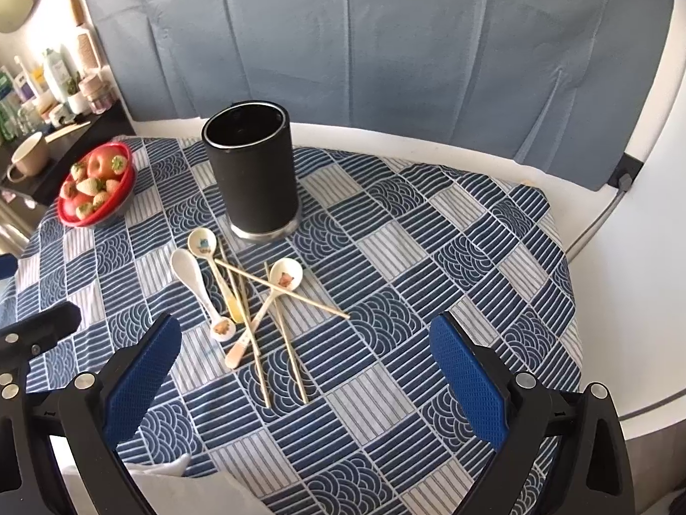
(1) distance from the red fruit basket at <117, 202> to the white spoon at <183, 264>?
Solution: around 16.5 cm
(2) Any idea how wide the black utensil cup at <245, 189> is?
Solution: around 9.6 cm
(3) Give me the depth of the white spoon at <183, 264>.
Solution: around 39.9 cm
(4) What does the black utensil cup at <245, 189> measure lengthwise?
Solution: around 19.1 cm
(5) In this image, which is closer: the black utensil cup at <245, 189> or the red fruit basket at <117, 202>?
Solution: the black utensil cup
